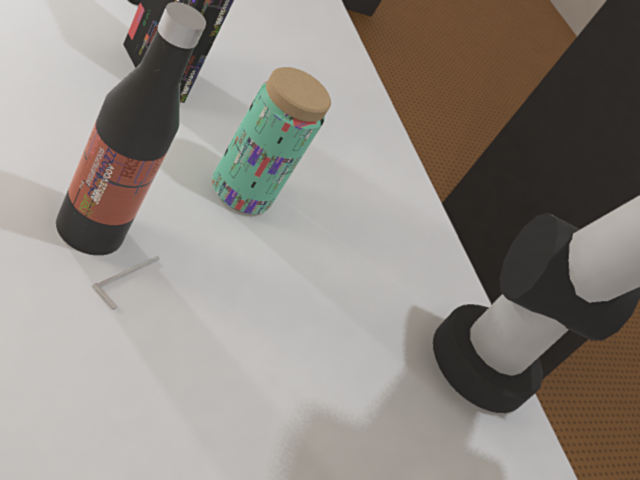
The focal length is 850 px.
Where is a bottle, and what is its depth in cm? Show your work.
Position in the image: (130, 139)
Endpoints: (100, 112), (169, 145)
Size in the image = sqrt((169 - 100)**2 + (145 - 112)**2) = 76 px
Actual size ~ 5.7 cm
Depth = focal length * actual size / size in the image = 850 * 5.7 / 76 = 63.8 cm
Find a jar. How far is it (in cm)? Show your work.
Position in the image: (271, 140)
Endpoints: (235, 208), (308, 74)
Size in the image = sqrt((308 - 235)**2 + (208 - 74)**2) = 153 px
Actual size ~ 15.0 cm
Depth = focal length * actual size / size in the image = 850 * 15.0 / 153 = 83.3 cm
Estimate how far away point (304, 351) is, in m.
0.766
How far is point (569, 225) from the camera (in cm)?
75.3
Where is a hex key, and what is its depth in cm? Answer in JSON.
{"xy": [118, 276], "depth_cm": 71.7}
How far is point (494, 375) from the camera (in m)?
0.814
